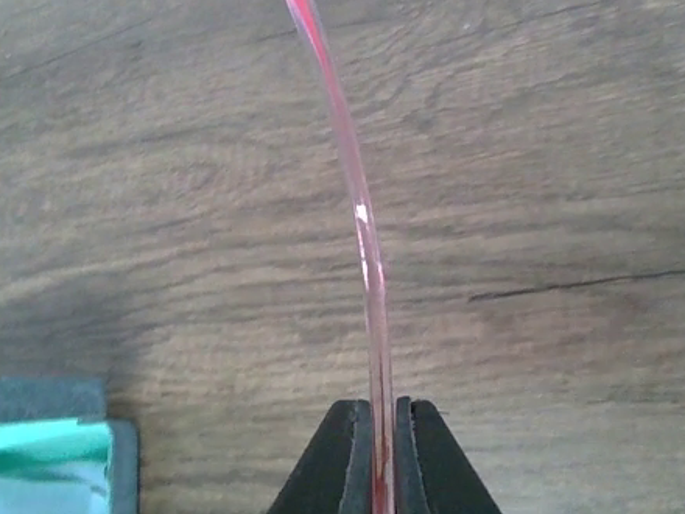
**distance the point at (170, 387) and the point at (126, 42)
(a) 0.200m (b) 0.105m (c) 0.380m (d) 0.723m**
a

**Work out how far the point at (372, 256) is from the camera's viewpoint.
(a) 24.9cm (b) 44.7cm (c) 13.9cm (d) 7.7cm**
a

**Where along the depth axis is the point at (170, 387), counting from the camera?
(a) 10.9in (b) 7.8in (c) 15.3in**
a

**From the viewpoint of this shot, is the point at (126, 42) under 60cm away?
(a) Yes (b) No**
a

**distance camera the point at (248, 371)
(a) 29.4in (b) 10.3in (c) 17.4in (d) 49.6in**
b

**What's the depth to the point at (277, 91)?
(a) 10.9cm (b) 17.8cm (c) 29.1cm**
c

